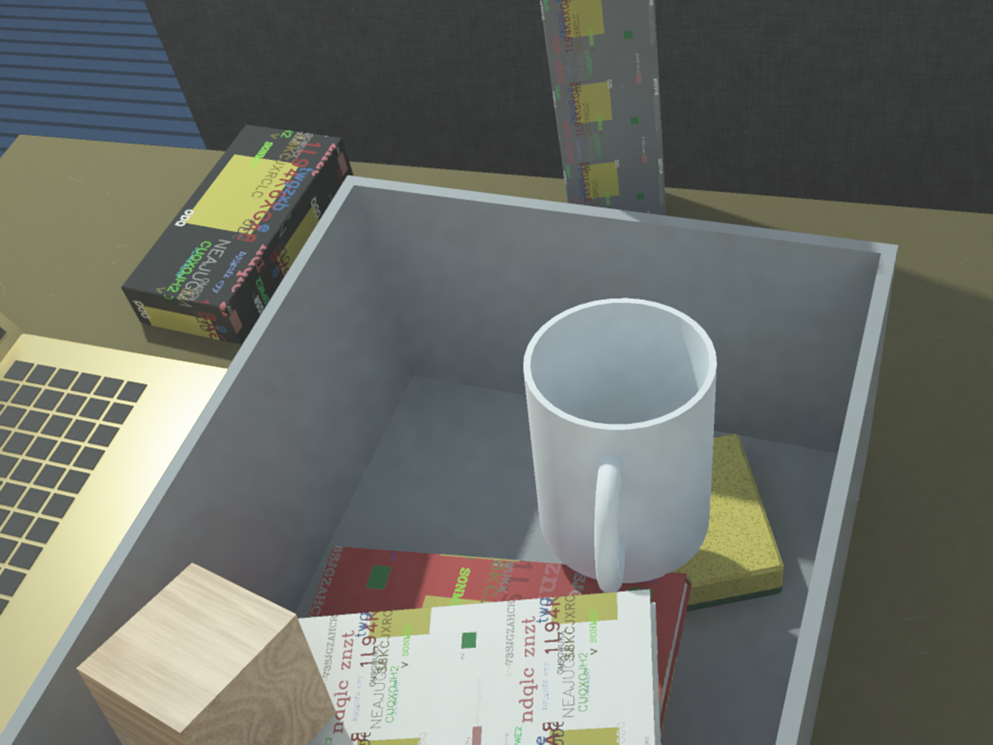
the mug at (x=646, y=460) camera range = 514mm
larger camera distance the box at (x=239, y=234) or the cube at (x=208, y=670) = The box
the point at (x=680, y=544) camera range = 565mm
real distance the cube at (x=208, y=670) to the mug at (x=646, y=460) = 200mm
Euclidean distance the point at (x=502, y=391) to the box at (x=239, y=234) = 237mm
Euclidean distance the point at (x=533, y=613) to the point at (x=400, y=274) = 272mm
